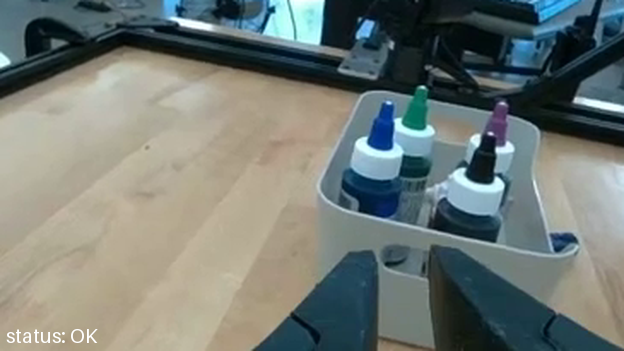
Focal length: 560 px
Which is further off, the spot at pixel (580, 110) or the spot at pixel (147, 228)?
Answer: The spot at pixel (580, 110).
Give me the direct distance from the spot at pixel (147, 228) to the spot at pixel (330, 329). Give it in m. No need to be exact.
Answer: 0.33 metres.
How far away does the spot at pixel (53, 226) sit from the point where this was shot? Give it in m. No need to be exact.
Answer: 0.37 metres.
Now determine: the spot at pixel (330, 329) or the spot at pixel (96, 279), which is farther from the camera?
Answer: The spot at pixel (96, 279).
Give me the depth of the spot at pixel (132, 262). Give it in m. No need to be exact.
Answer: 0.35 metres.
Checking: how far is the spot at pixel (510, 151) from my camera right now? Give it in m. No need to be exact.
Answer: 0.32 metres.
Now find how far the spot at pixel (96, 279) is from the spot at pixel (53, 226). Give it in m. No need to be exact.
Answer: 0.06 metres.
